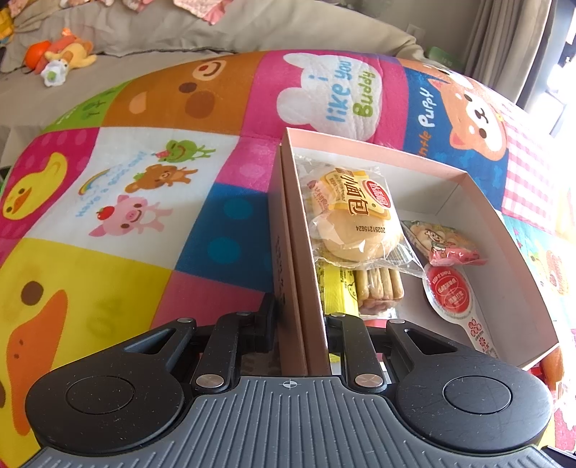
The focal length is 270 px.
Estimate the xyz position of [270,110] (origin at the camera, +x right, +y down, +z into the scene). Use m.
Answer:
(-0.025, -0.151, 0.292)

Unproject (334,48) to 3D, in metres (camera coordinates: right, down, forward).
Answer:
(0.147, -0.645, 0.736)

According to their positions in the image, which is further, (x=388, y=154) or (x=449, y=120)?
(x=449, y=120)

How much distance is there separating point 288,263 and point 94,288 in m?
0.135

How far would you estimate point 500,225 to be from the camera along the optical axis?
0.187m

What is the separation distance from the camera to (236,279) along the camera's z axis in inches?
6.81

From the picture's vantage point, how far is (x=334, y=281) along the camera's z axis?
0.164 m

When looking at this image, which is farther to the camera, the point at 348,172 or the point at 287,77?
the point at 287,77

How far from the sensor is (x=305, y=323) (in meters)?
0.099

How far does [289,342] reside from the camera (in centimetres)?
11.0

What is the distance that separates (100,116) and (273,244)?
0.315 m

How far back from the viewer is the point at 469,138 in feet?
1.006

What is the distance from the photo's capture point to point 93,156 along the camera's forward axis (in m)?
0.265

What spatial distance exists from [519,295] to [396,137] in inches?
9.18

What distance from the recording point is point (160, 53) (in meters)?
0.725

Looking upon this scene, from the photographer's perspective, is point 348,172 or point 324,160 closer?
point 348,172

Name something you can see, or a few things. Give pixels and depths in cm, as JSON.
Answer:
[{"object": "red jelly cup", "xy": [449, 292], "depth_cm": 18.9}, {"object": "pink snack bag", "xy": [442, 245], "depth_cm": 20.0}, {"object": "wrapped bread bun", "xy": [353, 223], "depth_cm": 15.3}, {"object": "open pink box", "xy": [449, 172], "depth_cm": 22.8}, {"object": "yellow packet", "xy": [336, 292], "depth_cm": 16.0}]

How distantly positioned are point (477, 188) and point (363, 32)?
2.655 feet
